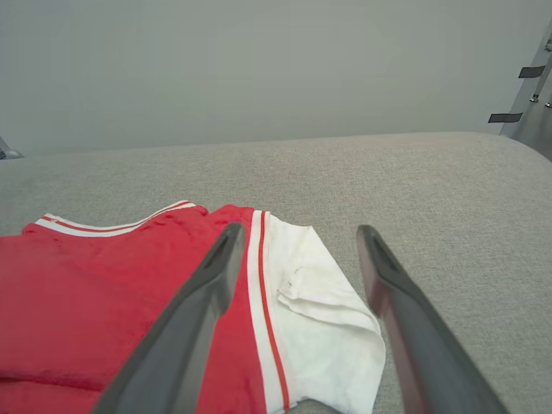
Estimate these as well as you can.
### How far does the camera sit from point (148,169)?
Point (148,169) sits about 36.7 centimeters away.

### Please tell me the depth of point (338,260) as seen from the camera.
The camera is 23.3 centimeters from point (338,260).

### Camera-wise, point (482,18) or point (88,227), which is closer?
Point (88,227) is closest.

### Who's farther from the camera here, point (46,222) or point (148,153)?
Point (148,153) is the more distant one.

